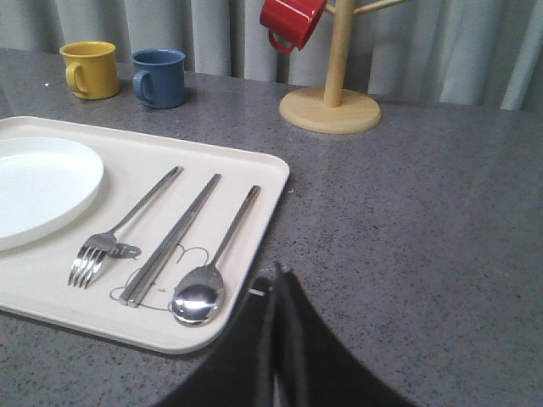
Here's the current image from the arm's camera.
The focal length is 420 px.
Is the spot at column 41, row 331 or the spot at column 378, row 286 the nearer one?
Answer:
the spot at column 41, row 331
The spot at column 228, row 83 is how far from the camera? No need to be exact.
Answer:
around 0.70m
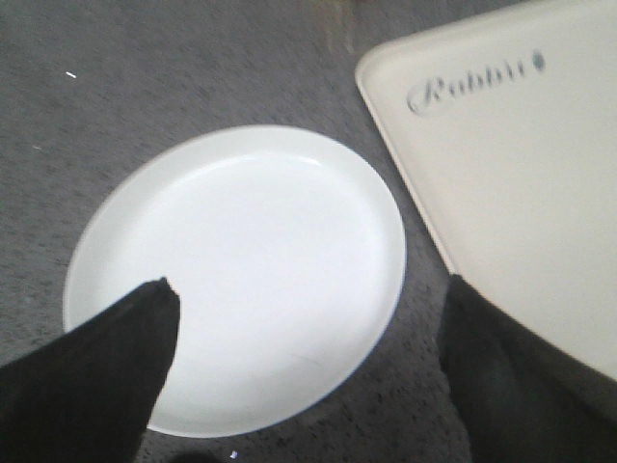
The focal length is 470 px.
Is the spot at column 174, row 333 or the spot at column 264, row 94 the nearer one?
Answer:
the spot at column 174, row 333
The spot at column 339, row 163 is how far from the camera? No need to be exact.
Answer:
around 0.29m
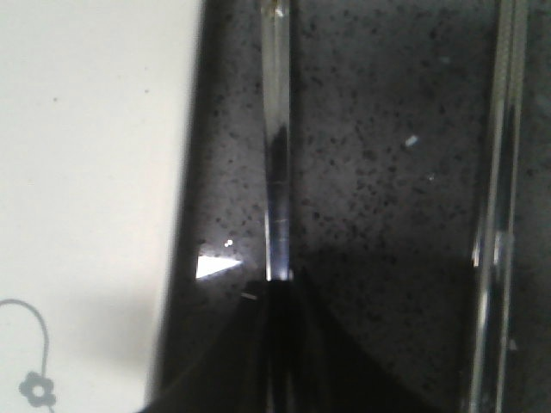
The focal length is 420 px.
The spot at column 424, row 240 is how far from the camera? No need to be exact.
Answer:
around 0.12m
